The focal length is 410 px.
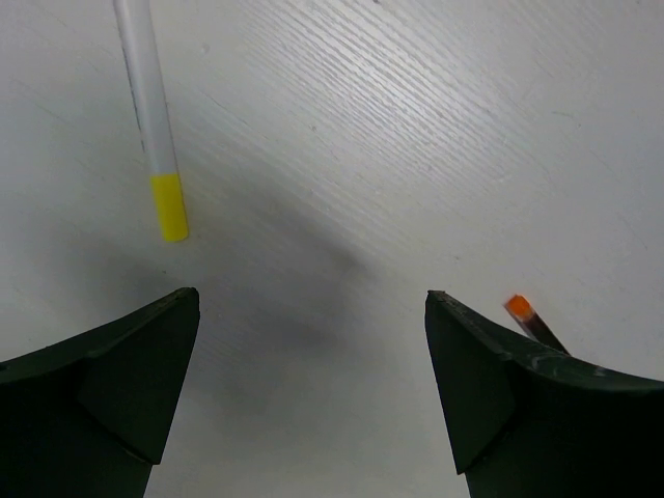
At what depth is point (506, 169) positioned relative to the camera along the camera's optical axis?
19.6 centimetres

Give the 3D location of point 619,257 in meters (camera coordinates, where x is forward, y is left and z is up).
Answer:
(0.214, -0.157, -0.003)

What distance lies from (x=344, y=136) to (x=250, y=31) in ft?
0.194

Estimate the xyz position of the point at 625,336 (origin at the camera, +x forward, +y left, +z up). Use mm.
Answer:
(229, -171, -48)

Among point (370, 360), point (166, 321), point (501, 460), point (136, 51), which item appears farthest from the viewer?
point (370, 360)

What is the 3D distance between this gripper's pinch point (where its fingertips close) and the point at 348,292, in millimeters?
62

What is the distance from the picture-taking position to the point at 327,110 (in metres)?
0.182

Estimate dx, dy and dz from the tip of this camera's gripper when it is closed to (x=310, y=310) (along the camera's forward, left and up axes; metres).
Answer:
(0.061, 0.002, -0.013)

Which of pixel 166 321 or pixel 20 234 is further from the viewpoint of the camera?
pixel 20 234

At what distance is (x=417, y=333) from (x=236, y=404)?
10.7 centimetres

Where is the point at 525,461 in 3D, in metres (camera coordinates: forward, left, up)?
(0.075, -0.037, -0.039)

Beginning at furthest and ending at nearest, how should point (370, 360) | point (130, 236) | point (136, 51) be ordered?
point (370, 360), point (130, 236), point (136, 51)

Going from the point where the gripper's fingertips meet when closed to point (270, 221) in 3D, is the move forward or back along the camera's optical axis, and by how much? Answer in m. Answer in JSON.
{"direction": "forward", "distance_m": 0.046}

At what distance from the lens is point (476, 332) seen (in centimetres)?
10.0

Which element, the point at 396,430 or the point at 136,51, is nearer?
the point at 136,51

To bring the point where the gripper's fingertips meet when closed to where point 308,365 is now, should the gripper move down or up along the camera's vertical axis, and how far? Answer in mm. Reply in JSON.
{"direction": "down", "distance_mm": 44}

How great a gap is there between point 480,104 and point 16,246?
22.7 centimetres

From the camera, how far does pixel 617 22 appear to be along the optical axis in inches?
7.06

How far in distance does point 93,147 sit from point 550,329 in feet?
0.816

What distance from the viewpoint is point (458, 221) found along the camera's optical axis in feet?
0.662

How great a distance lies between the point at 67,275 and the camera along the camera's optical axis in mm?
196

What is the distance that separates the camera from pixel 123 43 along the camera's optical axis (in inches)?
6.62

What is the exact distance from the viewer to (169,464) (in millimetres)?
233

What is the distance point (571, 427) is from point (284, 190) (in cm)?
15.2

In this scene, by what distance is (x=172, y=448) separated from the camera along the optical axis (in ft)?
0.755

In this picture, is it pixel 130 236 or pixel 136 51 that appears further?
pixel 130 236

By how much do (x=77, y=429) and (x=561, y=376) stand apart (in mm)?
91
